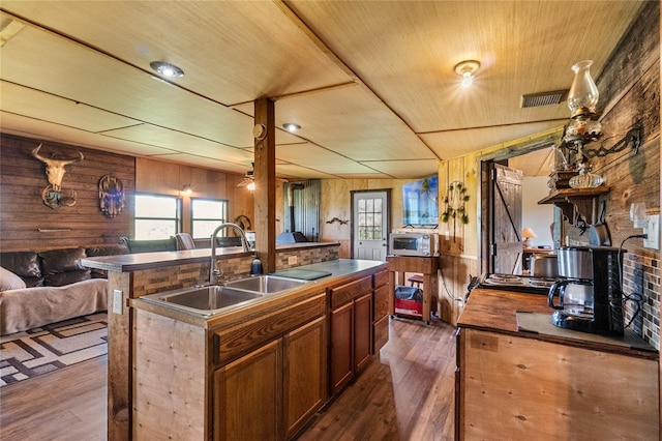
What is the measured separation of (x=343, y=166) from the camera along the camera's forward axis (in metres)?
5.41

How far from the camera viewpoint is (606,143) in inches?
66.2

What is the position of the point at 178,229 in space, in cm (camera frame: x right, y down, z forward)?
(-291, 17, 613)

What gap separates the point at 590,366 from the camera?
1.27 metres

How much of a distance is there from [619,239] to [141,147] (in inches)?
205

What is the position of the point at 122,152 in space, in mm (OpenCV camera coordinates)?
(-3289, -1069, 5074)

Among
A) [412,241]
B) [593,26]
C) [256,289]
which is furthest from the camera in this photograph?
[412,241]

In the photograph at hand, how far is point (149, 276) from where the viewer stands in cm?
182

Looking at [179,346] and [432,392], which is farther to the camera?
[432,392]

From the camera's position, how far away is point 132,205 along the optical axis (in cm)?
546

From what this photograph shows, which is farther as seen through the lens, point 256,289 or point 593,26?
point 256,289

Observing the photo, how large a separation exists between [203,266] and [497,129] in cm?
285

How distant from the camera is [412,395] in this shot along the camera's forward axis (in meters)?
2.55

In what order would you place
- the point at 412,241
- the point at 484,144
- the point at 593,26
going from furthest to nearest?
1. the point at 412,241
2. the point at 484,144
3. the point at 593,26

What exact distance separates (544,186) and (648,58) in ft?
21.1

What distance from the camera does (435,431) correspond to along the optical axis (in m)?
2.12

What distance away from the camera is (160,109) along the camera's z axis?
9.16 feet

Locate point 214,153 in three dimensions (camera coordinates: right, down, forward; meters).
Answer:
(-1.71, -0.98, 4.72)

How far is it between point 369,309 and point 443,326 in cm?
177

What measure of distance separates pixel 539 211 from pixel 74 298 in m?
8.23

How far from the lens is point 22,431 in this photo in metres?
2.06

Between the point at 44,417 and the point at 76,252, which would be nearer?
the point at 44,417

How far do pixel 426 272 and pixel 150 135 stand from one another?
3861 millimetres
